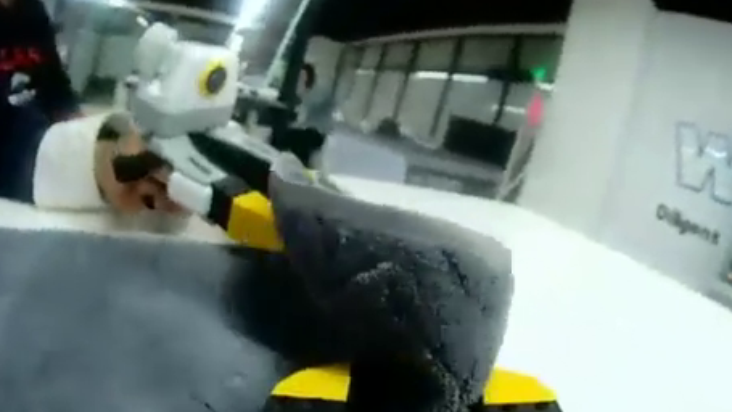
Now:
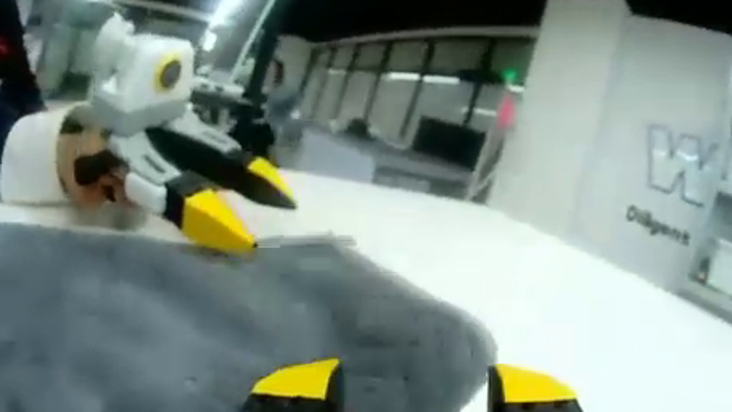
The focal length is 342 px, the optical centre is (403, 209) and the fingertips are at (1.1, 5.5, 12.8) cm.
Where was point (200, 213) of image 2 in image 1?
[248, 212]
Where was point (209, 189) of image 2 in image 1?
[256, 190]
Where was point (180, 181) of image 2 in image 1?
[227, 182]
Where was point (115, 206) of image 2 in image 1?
[154, 213]
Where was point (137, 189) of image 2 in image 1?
[182, 188]
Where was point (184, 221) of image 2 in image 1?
[230, 221]
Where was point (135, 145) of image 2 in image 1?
[179, 147]
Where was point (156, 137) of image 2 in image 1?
[200, 142]
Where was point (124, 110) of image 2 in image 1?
[168, 111]
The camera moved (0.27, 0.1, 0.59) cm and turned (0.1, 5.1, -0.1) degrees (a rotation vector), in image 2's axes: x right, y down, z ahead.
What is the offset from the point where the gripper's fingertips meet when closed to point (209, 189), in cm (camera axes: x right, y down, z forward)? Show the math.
Match in image 1: (256, 190)
Lens distortion: too large to triangulate
Depth ~ 19.2 cm
Right of the camera ~ -12.3 cm
Down from the camera ~ -1.3 cm
Offset = (right, down, depth) - fingertips = (-12.3, -1.3, 19.2) - (1.1, 5.5, 12.8) = (-13.4, -6.8, 6.4) cm
Would the fingertips close on that exact spot? no
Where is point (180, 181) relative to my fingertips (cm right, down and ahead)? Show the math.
Match in image 1: (227, 182)
Lens distortion: too large to triangulate
Depth ~ 18.1 cm
Right of the camera ~ -14.0 cm
Down from the camera ~ -1.8 cm
Offset = (right, down, depth) - fingertips = (-14.0, -1.8, 18.1) - (1.1, 5.5, 12.8) = (-15.1, -7.3, 5.3) cm
Would the fingertips close on that exact spot? no
